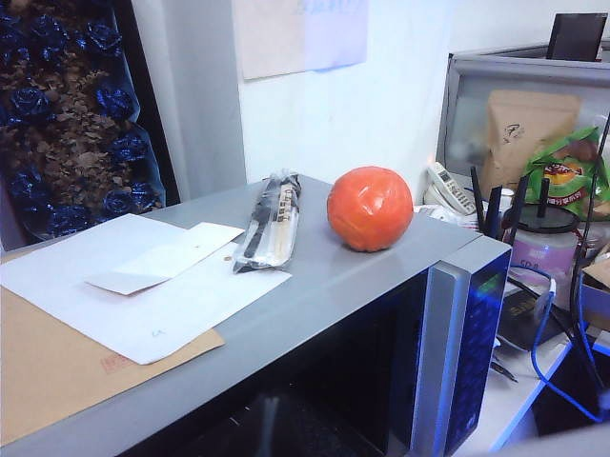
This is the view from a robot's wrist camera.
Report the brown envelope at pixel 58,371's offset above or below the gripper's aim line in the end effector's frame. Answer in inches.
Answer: Down: 4.6in
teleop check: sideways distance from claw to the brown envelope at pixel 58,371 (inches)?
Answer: Left: 5.6in
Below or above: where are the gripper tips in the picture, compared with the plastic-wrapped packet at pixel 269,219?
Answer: Below
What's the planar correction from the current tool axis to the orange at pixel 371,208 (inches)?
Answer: Right: 2.1in, down: 3.0in
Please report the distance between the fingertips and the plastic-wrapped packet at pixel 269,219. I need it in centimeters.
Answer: About 33.9cm
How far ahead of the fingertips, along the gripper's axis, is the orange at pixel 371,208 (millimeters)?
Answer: About 252mm
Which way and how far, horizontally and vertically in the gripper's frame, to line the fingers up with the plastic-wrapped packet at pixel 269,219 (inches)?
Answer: Left: 1.5in, down: 4.7in
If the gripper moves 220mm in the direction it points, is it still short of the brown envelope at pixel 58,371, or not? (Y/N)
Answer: N
